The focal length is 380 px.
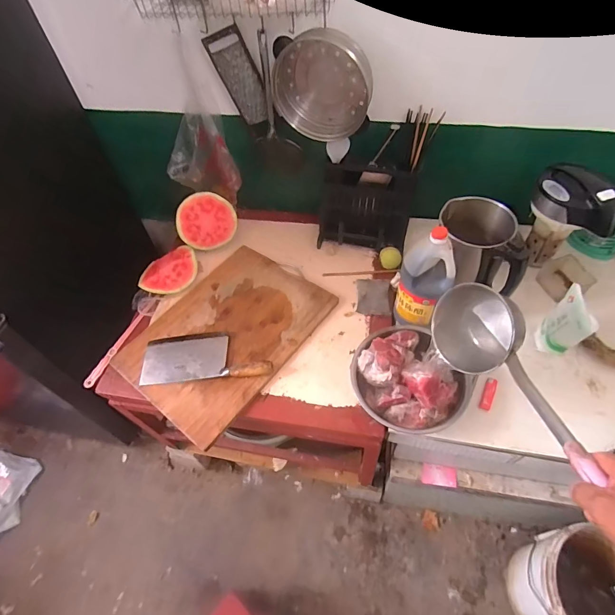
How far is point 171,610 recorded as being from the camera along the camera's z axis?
1.233 m

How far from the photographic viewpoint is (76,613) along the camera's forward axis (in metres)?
1.238

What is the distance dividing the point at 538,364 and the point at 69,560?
1635 millimetres

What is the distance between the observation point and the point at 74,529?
1403 millimetres

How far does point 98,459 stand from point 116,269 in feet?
2.553

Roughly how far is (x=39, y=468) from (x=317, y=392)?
1368 mm

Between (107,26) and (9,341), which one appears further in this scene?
(9,341)

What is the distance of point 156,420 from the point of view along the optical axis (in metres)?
1.179

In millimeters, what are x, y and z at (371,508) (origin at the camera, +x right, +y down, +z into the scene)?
(229, 723, 1361)

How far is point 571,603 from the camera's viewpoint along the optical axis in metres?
1.033

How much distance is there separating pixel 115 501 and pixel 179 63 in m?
1.501

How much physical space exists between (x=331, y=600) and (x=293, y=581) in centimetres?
13.4

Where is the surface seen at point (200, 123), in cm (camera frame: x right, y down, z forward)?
(-29.0, -49.9, 102.6)

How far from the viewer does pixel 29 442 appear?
1.605 m

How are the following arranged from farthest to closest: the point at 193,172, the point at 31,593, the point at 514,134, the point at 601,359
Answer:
the point at 31,593
the point at 193,172
the point at 514,134
the point at 601,359

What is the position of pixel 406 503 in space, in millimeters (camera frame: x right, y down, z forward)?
(354, 703, 1360)

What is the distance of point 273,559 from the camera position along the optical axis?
1.292m

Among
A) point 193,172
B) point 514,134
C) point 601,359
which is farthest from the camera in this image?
point 193,172

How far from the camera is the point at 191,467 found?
1486 millimetres

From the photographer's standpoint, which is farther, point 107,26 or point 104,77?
point 104,77

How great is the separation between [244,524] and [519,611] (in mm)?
904

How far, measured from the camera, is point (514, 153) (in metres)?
1.023

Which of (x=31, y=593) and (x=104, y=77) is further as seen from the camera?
(x=31, y=593)
